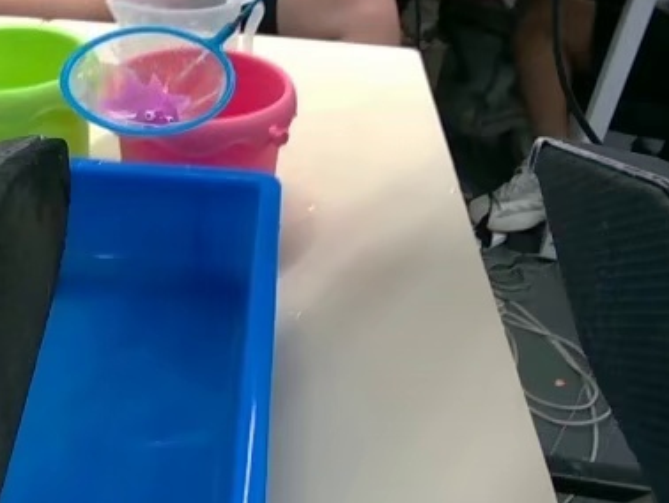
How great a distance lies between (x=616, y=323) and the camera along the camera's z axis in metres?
0.085

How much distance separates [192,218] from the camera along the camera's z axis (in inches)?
13.14

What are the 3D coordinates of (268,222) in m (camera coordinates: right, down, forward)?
(-0.030, -0.013, 0.305)

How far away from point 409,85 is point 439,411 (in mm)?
356

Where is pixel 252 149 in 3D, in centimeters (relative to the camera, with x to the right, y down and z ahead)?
(-4.4, -5.3, 35.7)

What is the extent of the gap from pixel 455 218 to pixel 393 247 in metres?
0.057

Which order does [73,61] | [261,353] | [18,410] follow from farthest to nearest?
[73,61] > [261,353] > [18,410]

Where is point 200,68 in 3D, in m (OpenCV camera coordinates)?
(-0.071, -0.097, 0.356)

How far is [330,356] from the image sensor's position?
0.357 meters

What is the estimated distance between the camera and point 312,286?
1.308 feet

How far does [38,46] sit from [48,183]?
15.10 inches

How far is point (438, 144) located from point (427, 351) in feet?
0.705

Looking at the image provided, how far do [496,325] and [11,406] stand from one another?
346 millimetres

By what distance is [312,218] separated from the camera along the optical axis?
0.447 meters

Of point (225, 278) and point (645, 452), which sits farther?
point (225, 278)

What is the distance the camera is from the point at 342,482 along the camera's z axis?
0.980 ft

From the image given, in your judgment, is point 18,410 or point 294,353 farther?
point 294,353

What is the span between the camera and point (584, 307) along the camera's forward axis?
0.092m

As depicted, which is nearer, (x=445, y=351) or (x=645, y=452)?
(x=645, y=452)

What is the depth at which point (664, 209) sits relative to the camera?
75mm

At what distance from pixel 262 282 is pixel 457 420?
125 millimetres

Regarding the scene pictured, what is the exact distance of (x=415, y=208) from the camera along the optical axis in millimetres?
474

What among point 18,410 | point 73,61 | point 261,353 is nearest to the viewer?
point 18,410
